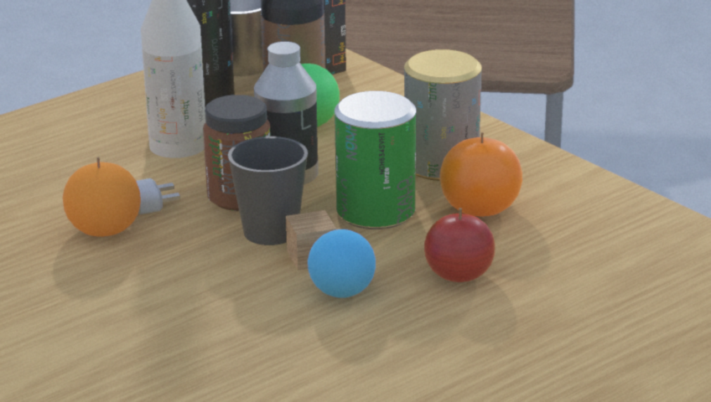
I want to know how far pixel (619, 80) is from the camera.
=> ~3.91 m
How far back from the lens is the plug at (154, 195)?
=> ~1.60 m
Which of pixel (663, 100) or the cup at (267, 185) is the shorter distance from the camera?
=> the cup at (267, 185)
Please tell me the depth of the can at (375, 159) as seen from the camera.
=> ~1.54 m
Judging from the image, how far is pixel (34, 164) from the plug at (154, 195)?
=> ~0.17 m
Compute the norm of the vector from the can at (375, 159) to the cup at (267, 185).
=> ~0.10 m
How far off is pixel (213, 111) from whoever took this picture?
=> ~1.58 m
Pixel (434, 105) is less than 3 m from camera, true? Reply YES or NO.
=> YES
